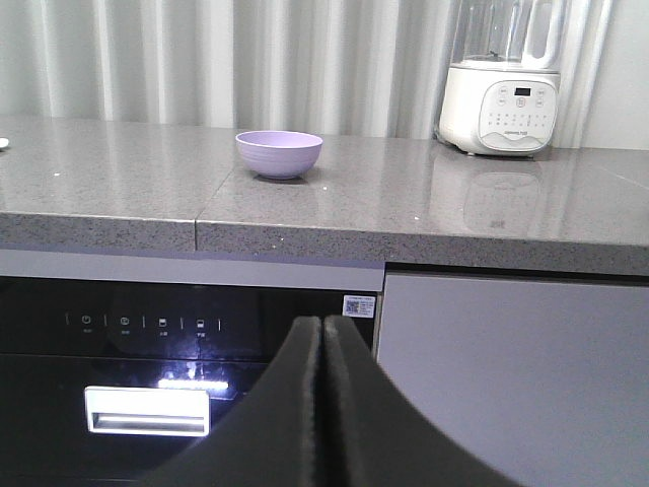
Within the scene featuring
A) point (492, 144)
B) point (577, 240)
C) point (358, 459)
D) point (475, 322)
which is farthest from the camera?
point (492, 144)

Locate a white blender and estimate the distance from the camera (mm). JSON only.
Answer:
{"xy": [506, 77], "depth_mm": 948}

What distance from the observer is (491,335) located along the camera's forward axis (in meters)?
0.652

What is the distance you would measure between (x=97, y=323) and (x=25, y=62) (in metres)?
0.857

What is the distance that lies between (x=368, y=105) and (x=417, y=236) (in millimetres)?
687

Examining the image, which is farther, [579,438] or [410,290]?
[579,438]

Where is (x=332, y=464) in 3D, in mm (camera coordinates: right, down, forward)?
(1, 41, 87)

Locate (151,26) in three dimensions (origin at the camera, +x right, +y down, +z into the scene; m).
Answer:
(-0.388, -0.451, 1.140)

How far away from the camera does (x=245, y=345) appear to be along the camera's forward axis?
66.0 cm

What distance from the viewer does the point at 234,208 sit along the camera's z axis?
2.082 feet

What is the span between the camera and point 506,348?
65.9 cm

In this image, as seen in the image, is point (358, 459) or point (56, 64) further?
point (56, 64)

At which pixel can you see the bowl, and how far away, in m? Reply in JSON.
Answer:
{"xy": [280, 153], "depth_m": 0.725}

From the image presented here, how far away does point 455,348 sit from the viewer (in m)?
0.660

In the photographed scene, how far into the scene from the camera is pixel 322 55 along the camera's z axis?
1154 mm

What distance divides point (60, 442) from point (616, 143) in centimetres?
127.6

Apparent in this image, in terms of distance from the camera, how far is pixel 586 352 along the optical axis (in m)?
0.662

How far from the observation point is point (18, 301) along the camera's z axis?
2.079 ft

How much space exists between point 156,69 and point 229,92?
17.7 cm
